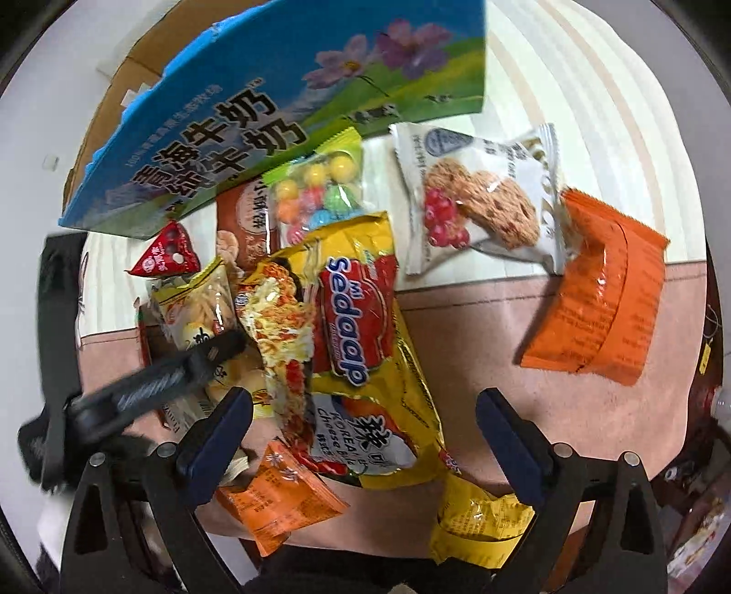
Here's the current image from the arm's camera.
What is the distance between the camera and the spot at <504, 310>? A rough figure will do. Say it as you would aloud. Six inches
Of the two, the spot at <431, 330> and the spot at <219, 458>, which is closest to the camera? The spot at <219, 458>
How far off is the spot at <495, 477> from whoever took this picture? A rough figure will do. Say it as you would aloud. Six inches
Tell me the distance from the camera to the spot at <430, 503>. A rough figure will do. Say it as you would aloud. Six inches
please estimate depth for the spot at <157, 494>
A rough figure will do. Say it as you would aloud. Two inches
How far back from the lens is the spot at <413, 512>? A rough figure will do. Say it as you would aloud. Six inches
